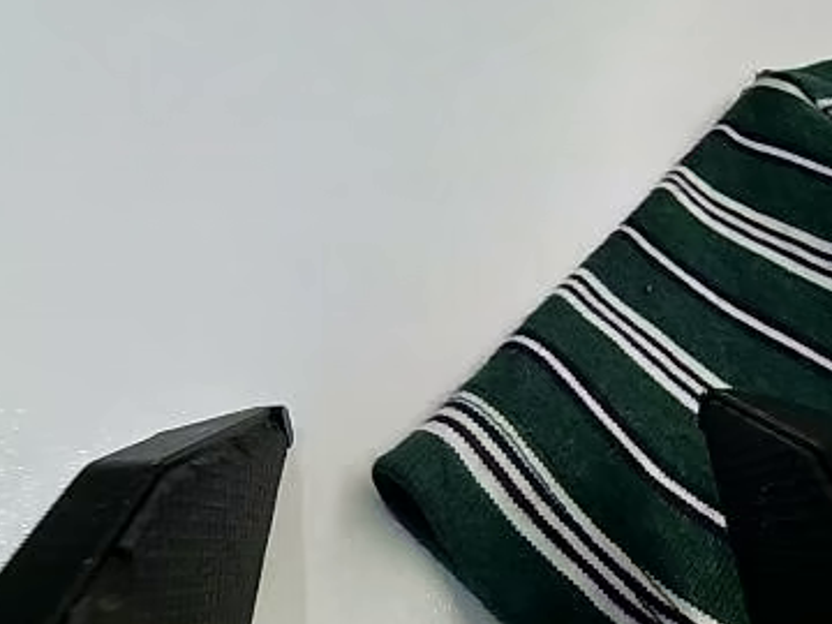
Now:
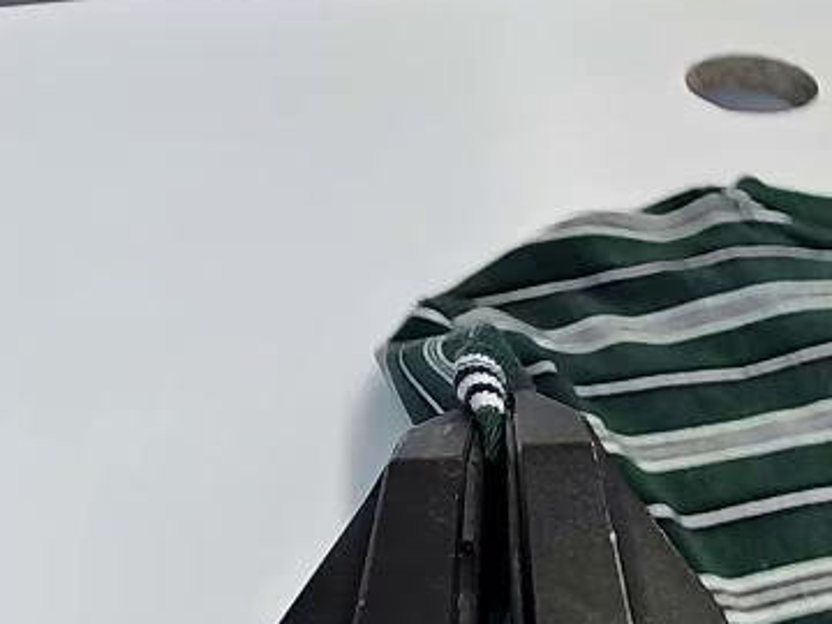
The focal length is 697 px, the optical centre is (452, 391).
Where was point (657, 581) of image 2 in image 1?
on the gripper
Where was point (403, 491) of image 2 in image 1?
on the gripper
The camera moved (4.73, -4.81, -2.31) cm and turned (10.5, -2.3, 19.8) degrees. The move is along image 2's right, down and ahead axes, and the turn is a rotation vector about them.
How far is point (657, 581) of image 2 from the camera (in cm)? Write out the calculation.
Match in image 1: it moves with the camera, so can't triangulate
Depth by eye: about 6.2 cm
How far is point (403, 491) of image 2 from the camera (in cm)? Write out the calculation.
Match in image 1: it moves with the camera, so can't triangulate
Depth by eye: about 7.2 cm
